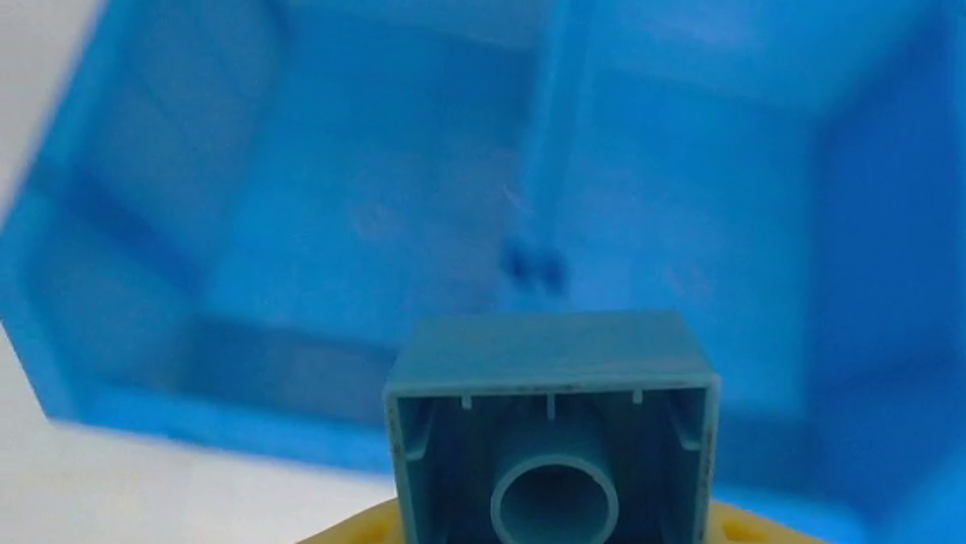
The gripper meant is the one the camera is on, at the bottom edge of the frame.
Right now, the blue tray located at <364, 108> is 28.2 centimeters from the gripper tips.
